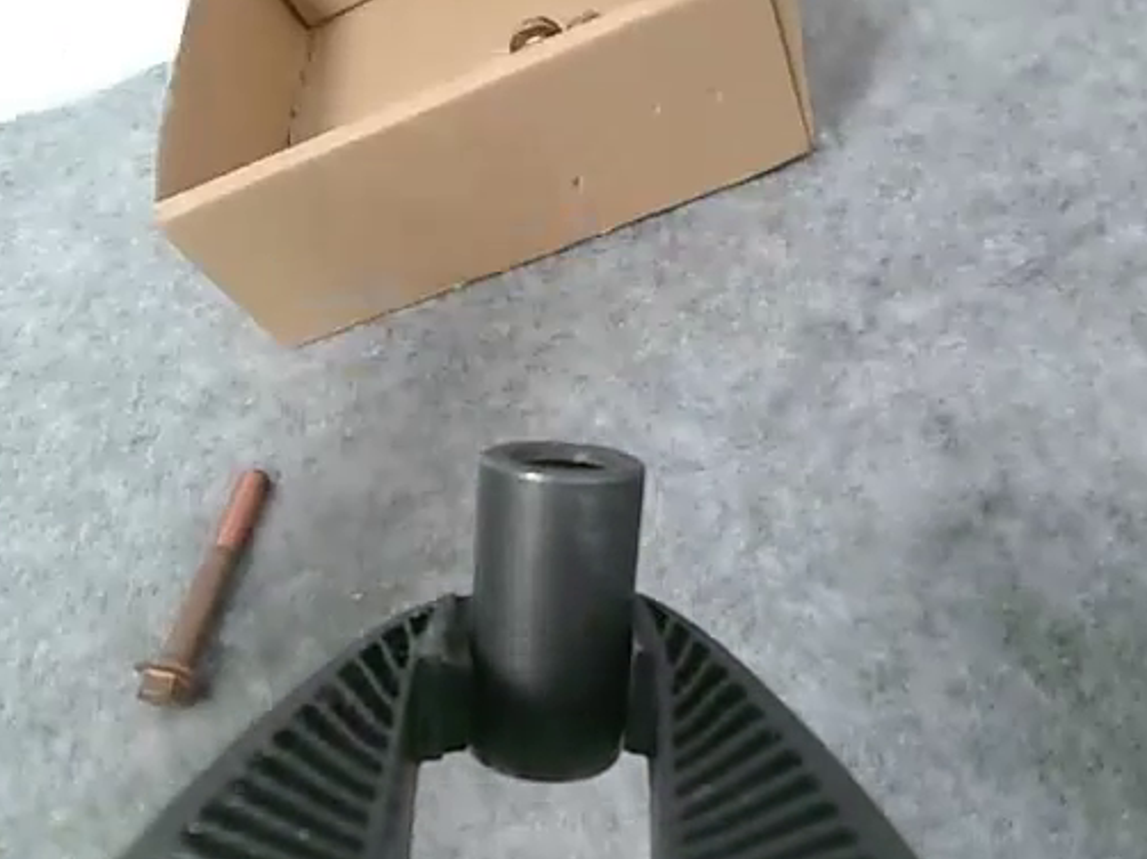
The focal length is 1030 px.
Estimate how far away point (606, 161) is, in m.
0.298
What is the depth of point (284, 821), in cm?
8.9
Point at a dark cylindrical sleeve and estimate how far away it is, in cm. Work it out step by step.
Location: (558, 581)
Endpoints: (470, 606), (631, 618)
Size in pixels = √((631 - 470)² + (618 - 606)²) = 161 px
Actual size ≈ 1.9 cm
Depth = focal length · actual size / size in pixels = 1030 · 1.9 / 161 = 12.2 cm
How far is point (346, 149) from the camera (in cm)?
28.4
